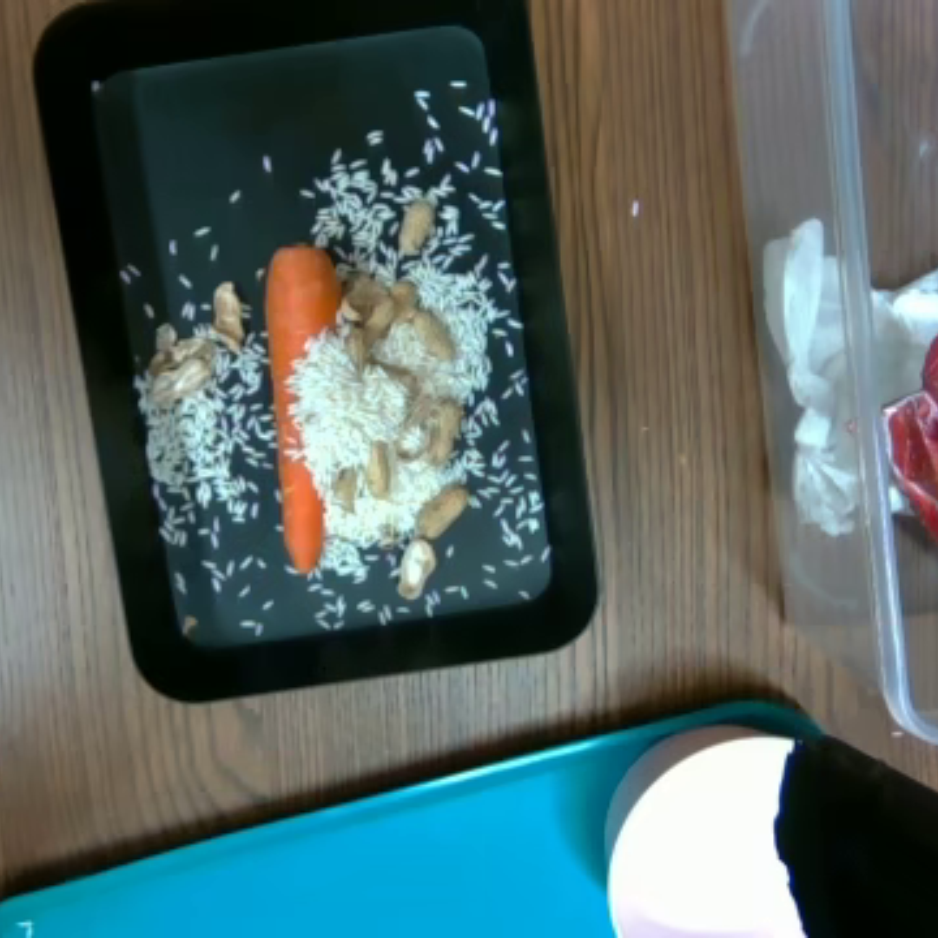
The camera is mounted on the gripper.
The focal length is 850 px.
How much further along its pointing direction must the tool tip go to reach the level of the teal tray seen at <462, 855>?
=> That'd be 19.5 centimetres.
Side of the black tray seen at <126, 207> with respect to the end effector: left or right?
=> Going by the photo, left.
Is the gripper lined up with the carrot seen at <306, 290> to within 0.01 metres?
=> no
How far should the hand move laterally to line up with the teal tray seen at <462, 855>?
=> I'd say 3.7 centimetres to the right.
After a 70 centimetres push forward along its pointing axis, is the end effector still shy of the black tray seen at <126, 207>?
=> no
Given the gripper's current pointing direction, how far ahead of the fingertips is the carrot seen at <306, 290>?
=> Around 25.6 centimetres forward.
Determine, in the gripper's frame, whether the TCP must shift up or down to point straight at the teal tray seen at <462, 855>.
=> You'd move down.
